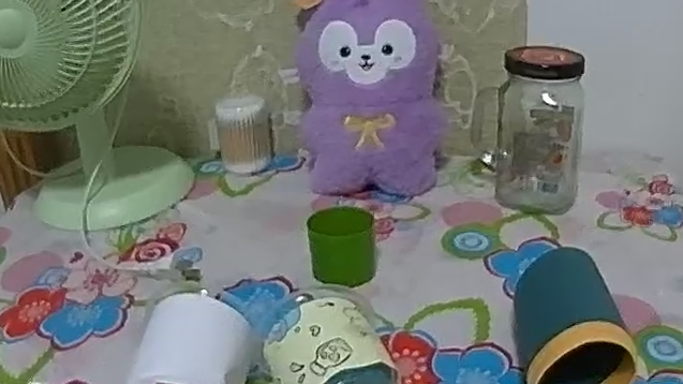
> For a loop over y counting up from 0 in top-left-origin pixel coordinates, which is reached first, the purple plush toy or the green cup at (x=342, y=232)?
the purple plush toy
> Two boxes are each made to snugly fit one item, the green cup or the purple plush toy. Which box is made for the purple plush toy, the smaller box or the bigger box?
the bigger box
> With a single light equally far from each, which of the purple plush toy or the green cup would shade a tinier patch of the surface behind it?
the green cup
